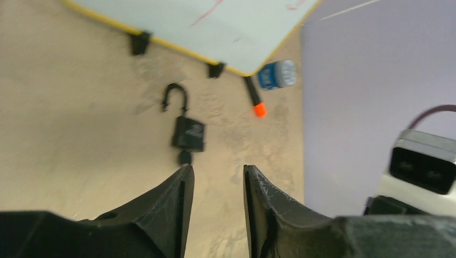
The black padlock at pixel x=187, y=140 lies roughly 8.5in from the fingertips.
